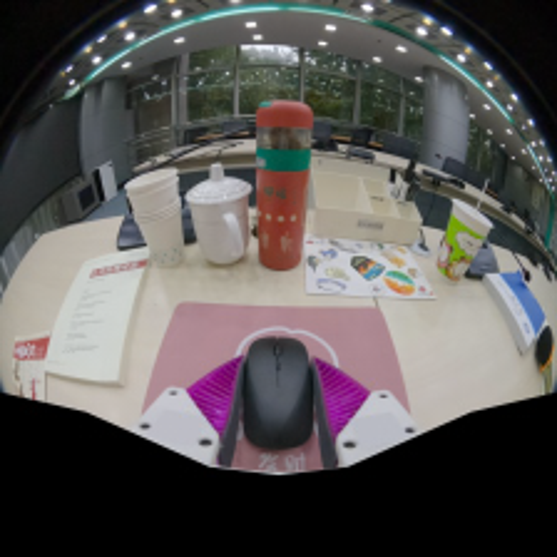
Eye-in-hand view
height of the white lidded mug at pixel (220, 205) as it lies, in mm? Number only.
125
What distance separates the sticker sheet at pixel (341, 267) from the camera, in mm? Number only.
320
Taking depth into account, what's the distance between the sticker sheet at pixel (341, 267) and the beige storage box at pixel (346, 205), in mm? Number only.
169
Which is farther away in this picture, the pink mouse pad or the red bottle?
pink mouse pad
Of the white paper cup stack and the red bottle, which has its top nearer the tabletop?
white paper cup stack
